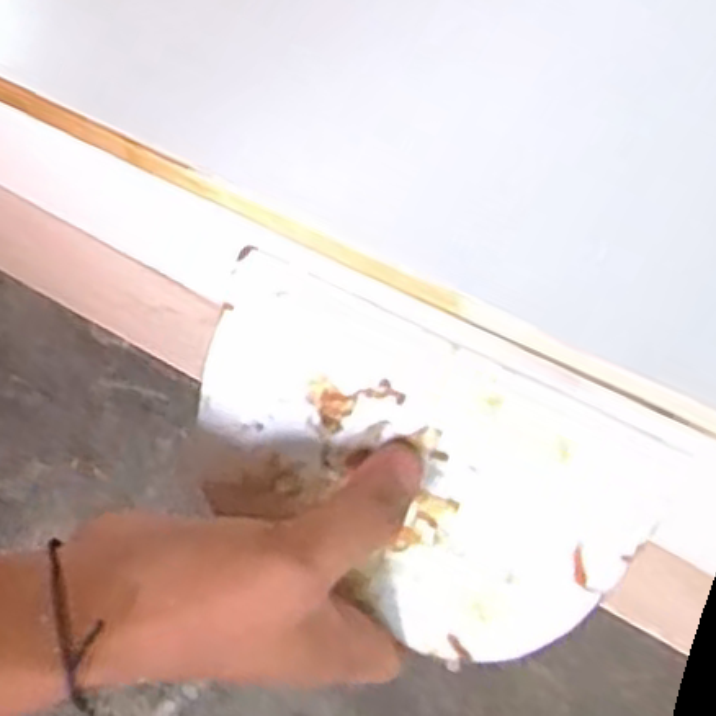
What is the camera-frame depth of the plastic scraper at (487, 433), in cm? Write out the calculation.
Edges: (201, 375), (623, 577)
True size across the view ≈ 15.6 cm
Size in pixels = √((623 − 201)² + (577 − 375)²) = 468 px
Focal length ≈ 1040 px
Distance = focal length × true size / size in pixels = 1040 × 15.6 / 468 = 34.7 cm
